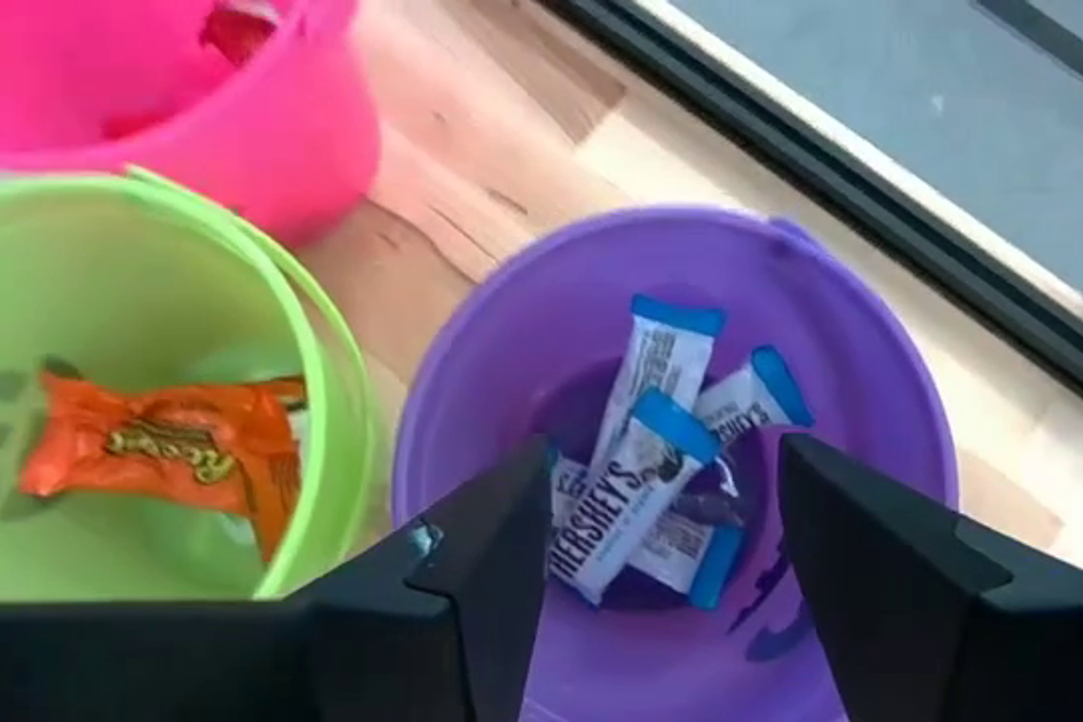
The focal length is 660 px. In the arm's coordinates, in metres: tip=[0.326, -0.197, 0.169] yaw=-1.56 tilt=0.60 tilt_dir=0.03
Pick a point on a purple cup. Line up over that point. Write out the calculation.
Purple cup: at (638, 660)
Where the gripper would land: (653, 497)
Error right in the image ≈ -0.006 m
Error up in the image ≈ -0.054 m
Image right, in the arm's axes = (cos(yaw), sin(yaw)) = (cos(-1.56), sin(-1.56)) = (0.011, -1.000)
Image up, in the arm's axes = (-sin(yaw), cos(yaw)) = (1.000, 0.011)
Move = error right × image right + error up × image up = -0.006 × (0.011, -1.000) + (-0.054) × (1.000, 0.011) = (-0.054, 0.005) m
Target = tip + move = (0.326, -0.197) + (-0.054, 0.005) = (0.272, -0.192) m
Length of the move = √((-0.054)² + 0.005²) = 0.054 m
Lined up before the move (within 0.02 m)? 0.054 ≥ 0.02, so no
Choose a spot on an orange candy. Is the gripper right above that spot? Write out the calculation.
Orange candy: at (189, 444)
Where the gripper would land: (653, 497)
Error right in the image ≈ -0.171 m
Error up in the image ≈ 0.017 m
Image right, in the arm's axes = (cos(yaw), sin(yaw)) = (cos(-1.56), sin(-1.56)) = (0.011, -1.000)
Image up, in the arm's axes = (-sin(yaw), cos(yaw)) = (1.000, 0.011)
Move = error right × image right + error up × image up = -0.171 × (0.011, -1.000) + 0.017 × (1.000, 0.011) = (0.015, 0.171) m
Target = tip + move = (0.326, -0.197) + (0.015, 0.171) = (0.341, -0.026) m
Length of the move = √(0.015² + 0.171²) = 0.172 m
Lined up (within 0.02 m)? 0.172 ≥ 0.02, so no
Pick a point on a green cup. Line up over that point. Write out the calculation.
Green cup: at (149, 297)
Where the gripper would land: (653, 497)
Error right in the image ≈ -0.180 m
Error up in the image ≈ 0.067 m
Image right, in the arm's axes = (cos(yaw), sin(yaw)) = (cos(-1.56), sin(-1.56)) = (0.011, -1.000)
Image up, in the arm's axes = (-sin(yaw), cos(yaw)) = (1.000, 0.011)
Move = error right × image right + error up × image up = -0.180 × (0.011, -1.000) + 0.067 × (1.000, 0.011) = (0.065, 0.181) m
Target = tip + move = (0.326, -0.197) + (0.065, 0.181) = (0.391, -0.016) m
Length of the move = √(0.065² + 0.181²) = 0.192 m
Lined up before the move (within 0.02 m)? 0.192 ≥ 0.02, so no
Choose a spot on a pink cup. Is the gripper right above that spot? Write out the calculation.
Pink cup: at (265, 141)
Where the gripper would land: (653, 497)
Error right in the image ≈ -0.128 m
Error up in the image ≈ 0.111 m
Image right, in the arm's axes = (cos(yaw), sin(yaw)) = (cos(-1.56), sin(-1.56)) = (0.011, -1.000)
Image up, in the arm's axes = (-sin(yaw), cos(yaw)) = (1.000, 0.011)
Move = error right × image right + error up × image up = -0.128 × (0.011, -1.000) + 0.111 × (1.000, 0.011) = (0.110, 0.129) m
Target = tip + move = (0.326, -0.197) + (0.110, 0.129) = (0.436, -0.068) m
Length of the move = √(0.110² + 0.129²) = 0.170 m
Lined up (within 0.02 m)? 0.170 ≥ 0.02, so no
